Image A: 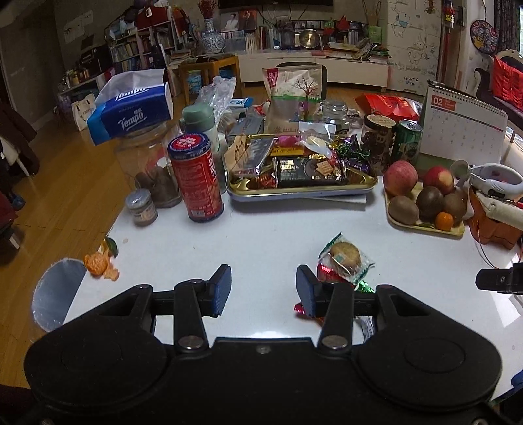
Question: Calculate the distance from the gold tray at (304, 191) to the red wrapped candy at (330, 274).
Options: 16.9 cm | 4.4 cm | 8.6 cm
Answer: 16.9 cm

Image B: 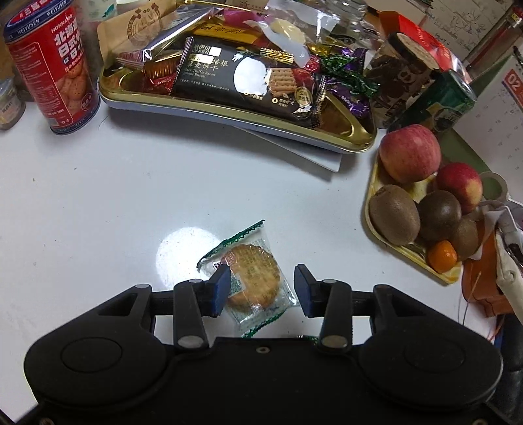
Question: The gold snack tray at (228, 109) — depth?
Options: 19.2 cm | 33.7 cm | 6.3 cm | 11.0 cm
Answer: 19.2 cm

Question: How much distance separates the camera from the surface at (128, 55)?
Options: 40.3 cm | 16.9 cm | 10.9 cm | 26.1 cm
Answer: 16.9 cm

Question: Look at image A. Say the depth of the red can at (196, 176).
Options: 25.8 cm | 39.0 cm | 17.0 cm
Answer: 39.0 cm

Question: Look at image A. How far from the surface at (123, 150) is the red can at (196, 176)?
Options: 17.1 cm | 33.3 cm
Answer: 17.1 cm

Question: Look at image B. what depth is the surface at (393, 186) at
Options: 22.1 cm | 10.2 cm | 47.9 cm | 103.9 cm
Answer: 22.1 cm

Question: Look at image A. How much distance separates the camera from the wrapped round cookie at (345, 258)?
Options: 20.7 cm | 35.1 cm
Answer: 35.1 cm

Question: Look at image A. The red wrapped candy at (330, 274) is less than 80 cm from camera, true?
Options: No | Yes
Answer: Yes

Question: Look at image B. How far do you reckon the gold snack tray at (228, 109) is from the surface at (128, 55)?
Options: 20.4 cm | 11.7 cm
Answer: 11.7 cm

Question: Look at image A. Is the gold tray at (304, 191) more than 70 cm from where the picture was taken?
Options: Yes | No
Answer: No

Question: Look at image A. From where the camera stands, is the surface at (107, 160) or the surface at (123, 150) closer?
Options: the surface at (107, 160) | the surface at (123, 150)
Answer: the surface at (123, 150)

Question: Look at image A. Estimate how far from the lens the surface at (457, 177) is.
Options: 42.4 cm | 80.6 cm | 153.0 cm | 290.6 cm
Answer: 42.4 cm

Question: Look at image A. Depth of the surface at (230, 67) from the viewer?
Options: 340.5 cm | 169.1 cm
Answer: 169.1 cm

